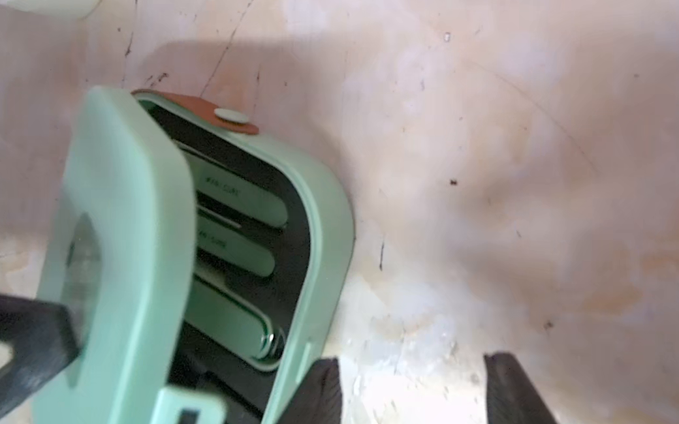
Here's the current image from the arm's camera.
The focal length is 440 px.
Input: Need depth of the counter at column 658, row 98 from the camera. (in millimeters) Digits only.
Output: 98
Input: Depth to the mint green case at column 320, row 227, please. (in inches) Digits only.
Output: 5
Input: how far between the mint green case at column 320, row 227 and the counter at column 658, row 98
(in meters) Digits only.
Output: 0.10
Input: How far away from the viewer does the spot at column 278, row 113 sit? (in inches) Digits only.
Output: 6
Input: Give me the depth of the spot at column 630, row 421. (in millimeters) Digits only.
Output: 111
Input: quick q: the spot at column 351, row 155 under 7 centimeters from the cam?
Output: no
